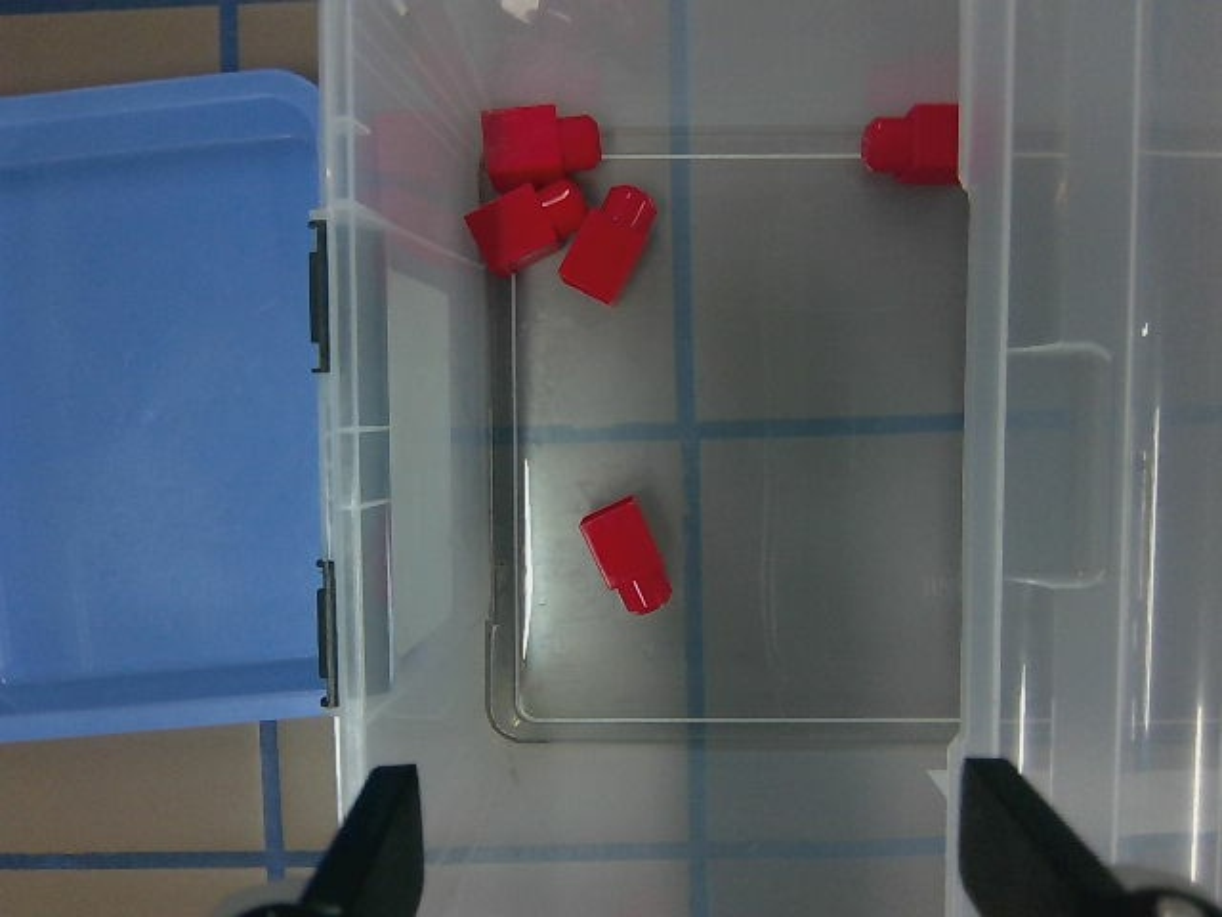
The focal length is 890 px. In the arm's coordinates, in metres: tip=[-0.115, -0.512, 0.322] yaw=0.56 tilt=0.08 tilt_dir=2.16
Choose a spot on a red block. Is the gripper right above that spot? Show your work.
Red block: pixel (631, 562)
Spot straight below the gripper: (647, 560)
Offset right in the image ≈ -0.008 m
Offset up in the image ≈ -0.001 m
Image right, in the arm's axes = (cos(yaw), sin(yaw)) = (cos(0.56), sin(0.56)) = (0.847, 0.531)
Image up, in the arm's axes = (-sin(yaw), cos(yaw)) = (-0.531, 0.847)
Move = offset right * image right + offset up * image up = -0.008 * (0.847, 0.531) + (-0.001) * (-0.531, 0.847) = (-0.006, -0.005) m
Goal = tip + move = (-0.115, -0.512) + (-0.006, -0.005) = (-0.121, -0.517) m
Length of the move = sqrt((-0.006)^2 + (-0.005)^2) = 0.008 m
Lined up (within 0.02 m)? 0.008 < 0.02, so yes
